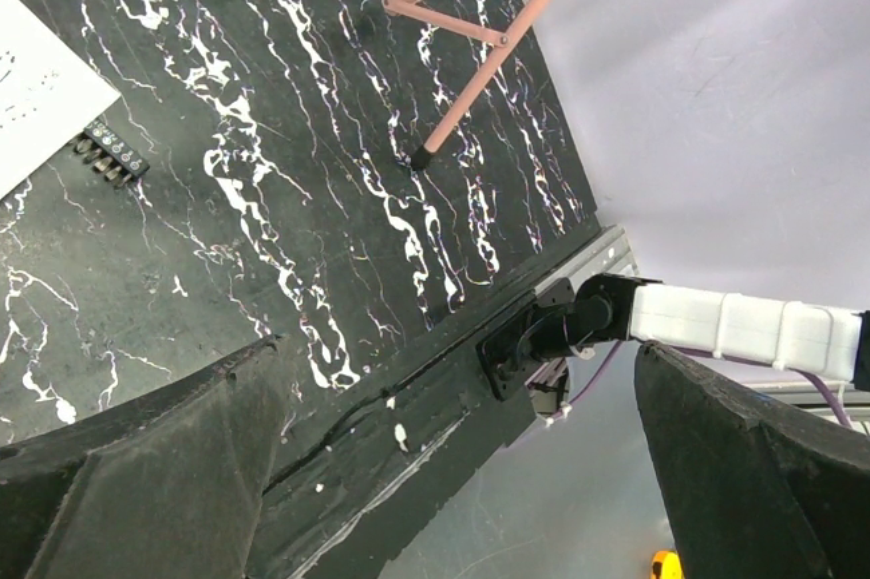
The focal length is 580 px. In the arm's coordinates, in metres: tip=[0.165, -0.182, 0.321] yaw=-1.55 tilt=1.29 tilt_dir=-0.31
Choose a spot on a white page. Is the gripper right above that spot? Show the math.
White page: at (10, 95)
Going straight down, the gripper lands at: (86, 396)
Gap right in the picture ~ -0.072 m
Gap up in the picture ~ 0.160 m
Picture right, in the arm's axes = (cos(yaw), sin(yaw)) = (cos(-1.55), sin(-1.55)) = (0.021, -1.000)
Picture up, in the arm's axes = (-sin(yaw), cos(yaw)) = (1.000, 0.021)
Move = gap right * picture right + gap up * picture up = -0.072 * (0.021, -1.000) + 0.160 * (1.000, 0.021) = (0.158, 0.075) m
New position = tip + move = (0.165, -0.182) + (0.158, 0.075) = (0.323, -0.107) m
Length of the move = sqrt(0.158**2 + 0.075**2) = 0.175 m
Lined up (within 0.02 m)? 0.175 >= 0.02, so no
